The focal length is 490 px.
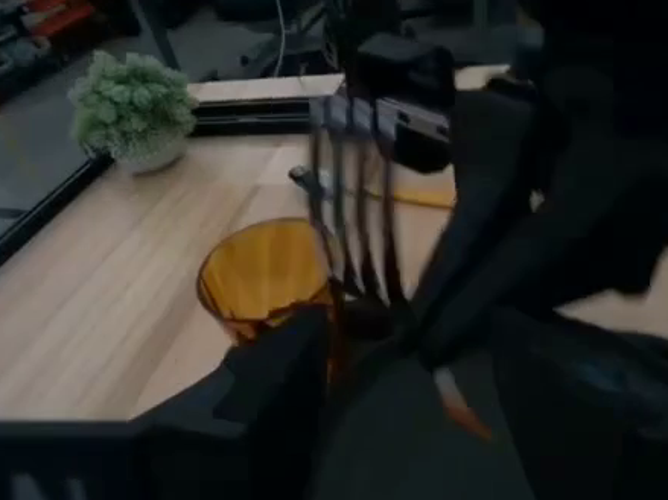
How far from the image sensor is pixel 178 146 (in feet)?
2.228

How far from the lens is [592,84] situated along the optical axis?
0.142 metres

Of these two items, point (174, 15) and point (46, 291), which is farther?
point (174, 15)

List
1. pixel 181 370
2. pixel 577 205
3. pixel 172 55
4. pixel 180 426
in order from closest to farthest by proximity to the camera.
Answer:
1. pixel 180 426
2. pixel 577 205
3. pixel 181 370
4. pixel 172 55

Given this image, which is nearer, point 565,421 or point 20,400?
point 565,421

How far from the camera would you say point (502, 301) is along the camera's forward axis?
5.49 inches

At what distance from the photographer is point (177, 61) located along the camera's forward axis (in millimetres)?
3655

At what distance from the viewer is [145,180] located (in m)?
0.677

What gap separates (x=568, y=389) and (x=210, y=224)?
0.529 m

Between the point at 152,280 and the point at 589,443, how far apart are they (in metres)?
0.496

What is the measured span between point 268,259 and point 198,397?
0.288 m

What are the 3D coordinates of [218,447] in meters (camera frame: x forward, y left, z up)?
(0.050, 0.011, -0.020)

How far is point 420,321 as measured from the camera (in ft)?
0.467

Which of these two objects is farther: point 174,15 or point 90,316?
point 174,15

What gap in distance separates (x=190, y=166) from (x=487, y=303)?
1.993 ft

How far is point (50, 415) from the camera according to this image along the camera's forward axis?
0.408 meters

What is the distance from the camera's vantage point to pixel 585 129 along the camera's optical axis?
0.463ft

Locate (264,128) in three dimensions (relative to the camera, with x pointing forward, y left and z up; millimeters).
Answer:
(722, 99, 176)

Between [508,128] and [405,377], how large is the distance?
0.244m

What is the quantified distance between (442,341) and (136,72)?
610mm

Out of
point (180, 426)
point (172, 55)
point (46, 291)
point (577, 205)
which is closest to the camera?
point (180, 426)

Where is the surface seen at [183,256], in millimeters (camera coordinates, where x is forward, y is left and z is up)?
(533, 157, -6)

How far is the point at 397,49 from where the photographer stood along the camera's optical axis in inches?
7.72
